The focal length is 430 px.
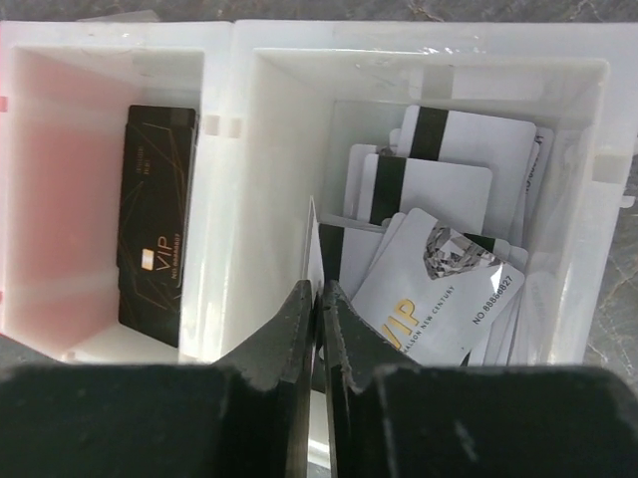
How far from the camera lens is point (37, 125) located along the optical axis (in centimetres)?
19.9

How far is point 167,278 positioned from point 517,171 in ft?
0.599

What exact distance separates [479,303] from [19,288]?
0.212m

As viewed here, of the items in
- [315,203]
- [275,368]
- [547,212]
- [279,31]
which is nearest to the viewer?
[275,368]

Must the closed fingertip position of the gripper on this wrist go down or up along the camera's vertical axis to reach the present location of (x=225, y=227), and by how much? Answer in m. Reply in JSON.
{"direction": "up", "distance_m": 0.021}

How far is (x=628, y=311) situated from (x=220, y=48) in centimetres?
18.9

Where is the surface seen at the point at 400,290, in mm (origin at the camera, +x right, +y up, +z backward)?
(36, -23, -189)

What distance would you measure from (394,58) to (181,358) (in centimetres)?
12.9

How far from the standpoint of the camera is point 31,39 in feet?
0.594

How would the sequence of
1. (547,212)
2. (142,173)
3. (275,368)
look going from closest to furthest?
1. (275,368)
2. (547,212)
3. (142,173)

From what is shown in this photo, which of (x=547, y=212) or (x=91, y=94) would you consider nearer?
(x=547, y=212)

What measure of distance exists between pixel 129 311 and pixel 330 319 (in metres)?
0.195

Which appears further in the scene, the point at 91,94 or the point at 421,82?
the point at 91,94

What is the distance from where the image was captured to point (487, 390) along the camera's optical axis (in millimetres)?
33

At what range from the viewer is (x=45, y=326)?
221mm

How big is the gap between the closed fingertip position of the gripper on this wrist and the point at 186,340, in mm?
54

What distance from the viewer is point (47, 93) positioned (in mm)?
200

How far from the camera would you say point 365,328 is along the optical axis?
100 mm

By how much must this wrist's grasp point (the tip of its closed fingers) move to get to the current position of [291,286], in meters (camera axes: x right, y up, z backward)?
(-0.012, -0.005, -0.053)

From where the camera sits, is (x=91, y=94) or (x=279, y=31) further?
(x=91, y=94)

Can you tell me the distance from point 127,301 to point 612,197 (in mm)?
248

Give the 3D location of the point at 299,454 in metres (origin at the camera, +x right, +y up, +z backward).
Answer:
(-0.003, -0.034, -0.068)

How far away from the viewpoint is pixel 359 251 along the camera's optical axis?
0.195 m

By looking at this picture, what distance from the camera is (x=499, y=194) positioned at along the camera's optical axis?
0.176 meters

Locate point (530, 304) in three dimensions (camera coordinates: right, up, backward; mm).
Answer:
(82, -25, -166)

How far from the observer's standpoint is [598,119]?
10.8 centimetres

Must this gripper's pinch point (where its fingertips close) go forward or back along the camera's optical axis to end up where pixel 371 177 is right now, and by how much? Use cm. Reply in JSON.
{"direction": "forward", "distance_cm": 4.2}
